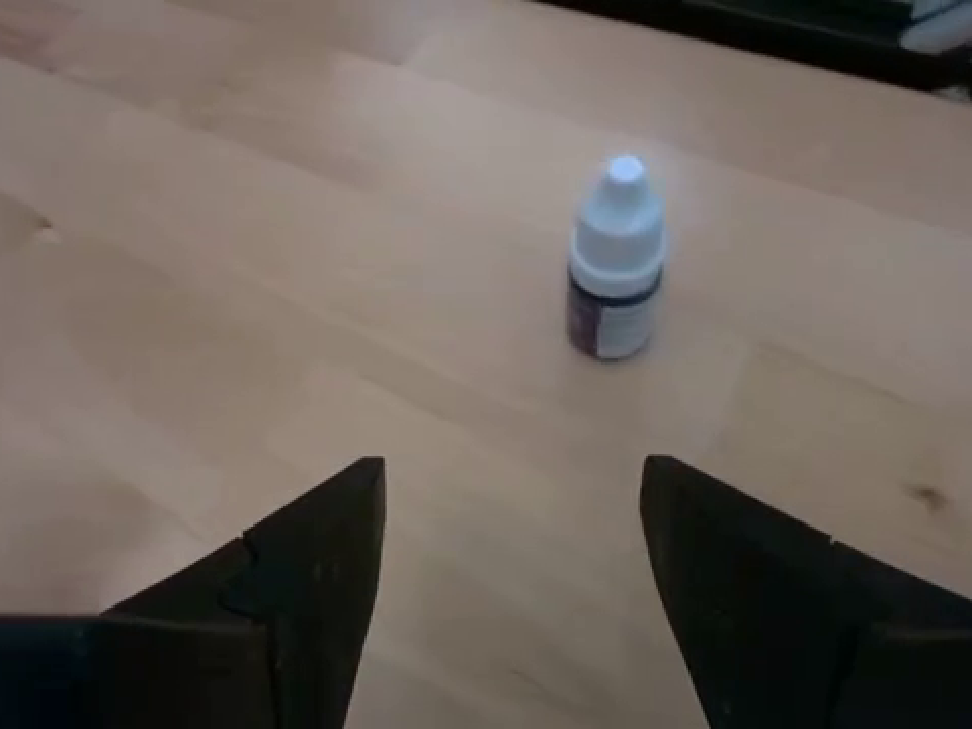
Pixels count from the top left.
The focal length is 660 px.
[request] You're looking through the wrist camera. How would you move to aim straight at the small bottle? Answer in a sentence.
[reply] For the TCP to aim directly at the small bottle, the required in-plane correction is 18 millimeters to the right and 39 millimeters up.
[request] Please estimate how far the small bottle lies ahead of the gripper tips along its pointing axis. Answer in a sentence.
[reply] Moving straight along its axis, the tool tip reaches the level of the small bottle after 19 millimeters.
